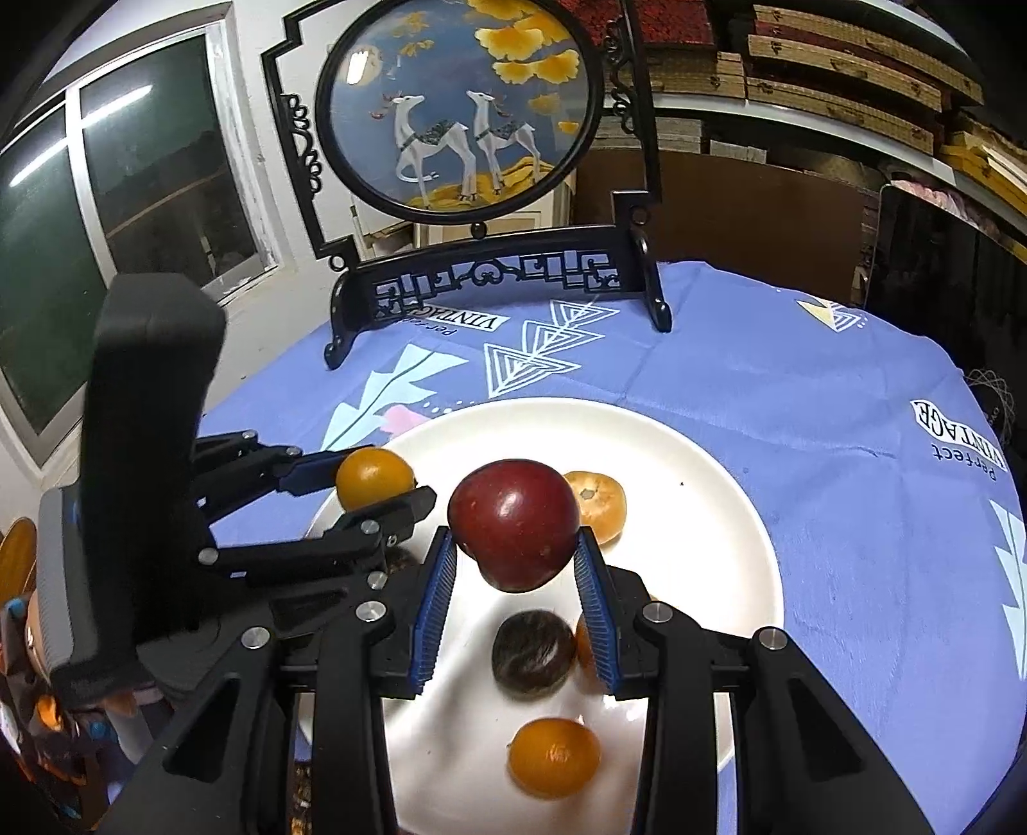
**Question:** From the camera's view, to reach the dark red apple, which way must the white plate at 697,540 travel horizontally?
**Answer:** left

**Question:** Does the dark red apple measure under 7 cm across?
**Answer:** yes

**Question:** If someone dragged the dark red apple to the white plate at 697,540, would that drag bring the object closer to the camera or farther from it?
**Answer:** farther

